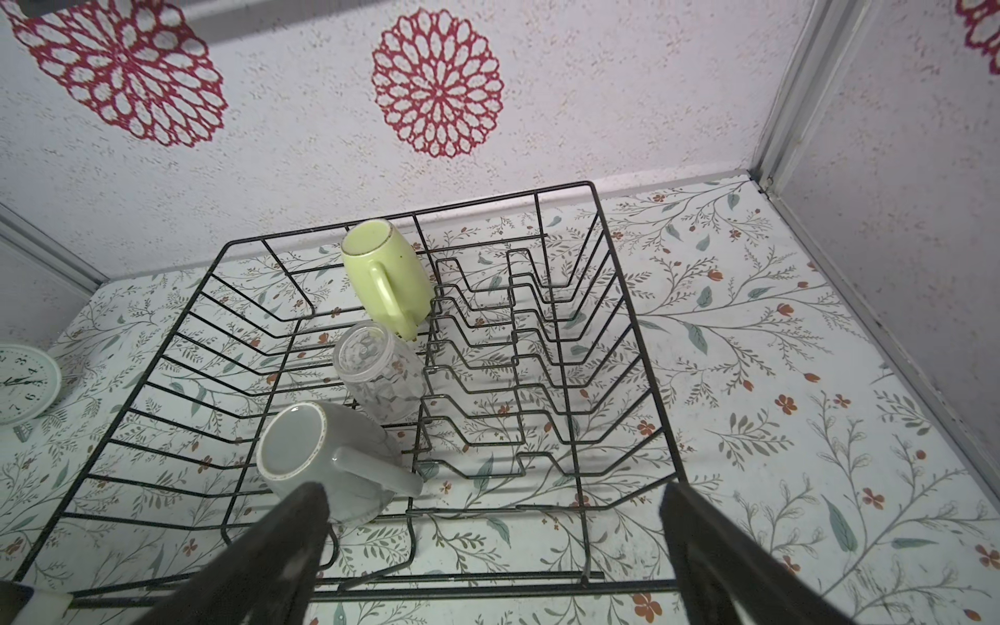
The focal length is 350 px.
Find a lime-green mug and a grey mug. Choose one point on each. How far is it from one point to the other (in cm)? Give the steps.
Lime-green mug: pixel (386, 271), depth ≈ 36.2 cm
Grey mug: pixel (324, 459), depth ≈ 24.3 cm
Gap in the image plane ≈ 13.3 cm
Depth gap = 36.2 - 24.3 = 11.9 cm
Straight-line distance = √(gap in the image plane² + depth gap²) = √(13.3² + 11.9²) = 17.8 cm
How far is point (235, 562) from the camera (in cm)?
6.6
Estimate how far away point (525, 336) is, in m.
0.42
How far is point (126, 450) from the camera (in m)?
0.43
